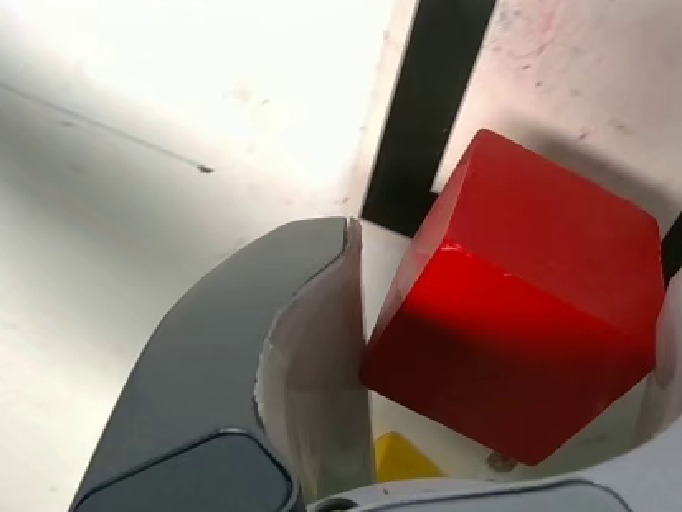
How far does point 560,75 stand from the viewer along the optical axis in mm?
154

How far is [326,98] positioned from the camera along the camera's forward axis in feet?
0.588

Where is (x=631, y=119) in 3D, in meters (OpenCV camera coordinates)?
(0.069, -0.032, 0.153)

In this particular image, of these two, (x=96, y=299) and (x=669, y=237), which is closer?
(x=669, y=237)

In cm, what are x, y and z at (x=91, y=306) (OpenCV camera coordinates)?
(-10.4, 2.1, 27.0)

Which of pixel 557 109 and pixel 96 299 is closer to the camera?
pixel 557 109

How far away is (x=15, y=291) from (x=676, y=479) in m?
0.284

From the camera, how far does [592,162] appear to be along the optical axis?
0.532 ft

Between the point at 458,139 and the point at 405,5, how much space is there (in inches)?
1.42

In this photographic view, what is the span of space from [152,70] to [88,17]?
0.024m

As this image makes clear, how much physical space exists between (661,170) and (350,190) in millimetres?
84

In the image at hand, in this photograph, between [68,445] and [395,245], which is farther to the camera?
[68,445]

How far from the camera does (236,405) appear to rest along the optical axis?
3.05 inches

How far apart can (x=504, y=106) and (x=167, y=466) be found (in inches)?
4.93

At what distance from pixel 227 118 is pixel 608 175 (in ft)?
0.356

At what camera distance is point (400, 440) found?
0.243m

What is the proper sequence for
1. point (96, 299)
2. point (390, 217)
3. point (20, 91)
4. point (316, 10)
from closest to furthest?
point (316, 10) < point (390, 217) < point (20, 91) < point (96, 299)

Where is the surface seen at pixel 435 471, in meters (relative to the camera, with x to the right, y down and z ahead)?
(0.036, 0.083, 0.244)

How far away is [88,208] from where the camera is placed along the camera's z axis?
9.36 inches

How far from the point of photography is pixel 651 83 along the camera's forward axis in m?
0.147

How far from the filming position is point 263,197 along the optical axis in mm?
206

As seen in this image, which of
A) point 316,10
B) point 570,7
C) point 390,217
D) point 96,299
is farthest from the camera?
point 96,299

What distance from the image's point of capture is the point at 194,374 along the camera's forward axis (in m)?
0.084
